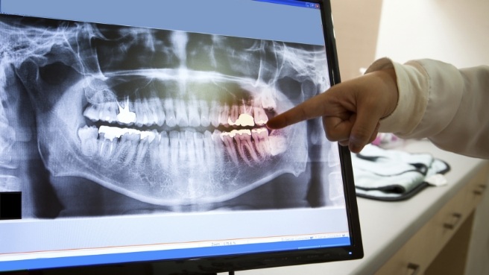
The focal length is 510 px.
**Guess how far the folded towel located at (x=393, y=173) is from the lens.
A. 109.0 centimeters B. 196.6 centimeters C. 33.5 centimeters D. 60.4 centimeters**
A

